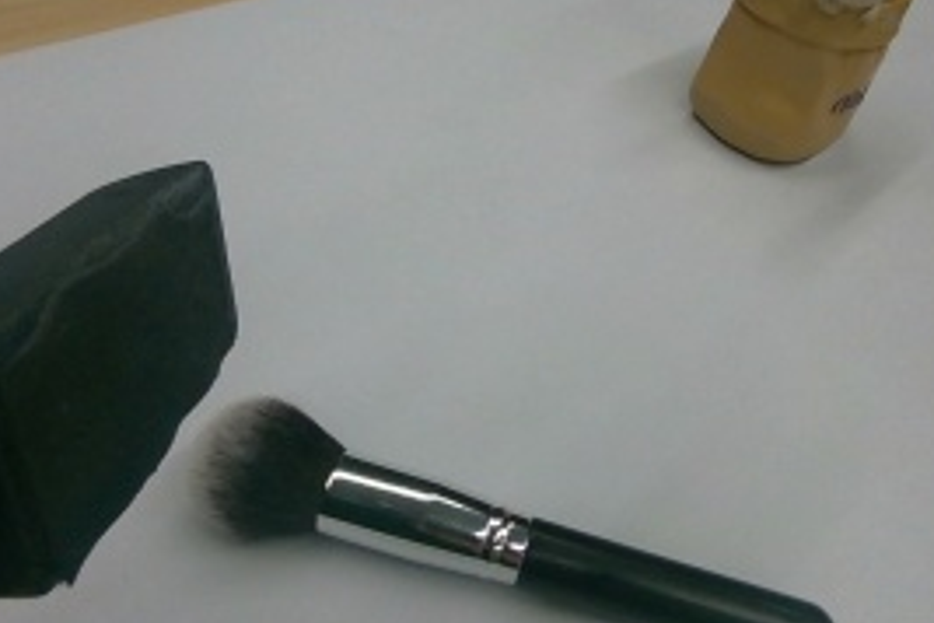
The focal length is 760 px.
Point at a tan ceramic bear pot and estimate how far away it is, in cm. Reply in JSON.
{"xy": [813, 19], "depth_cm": 29.8}
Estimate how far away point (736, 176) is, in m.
0.330
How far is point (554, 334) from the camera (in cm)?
24.9
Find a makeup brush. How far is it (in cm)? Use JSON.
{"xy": [281, 481], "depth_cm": 17.8}
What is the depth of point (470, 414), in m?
0.221
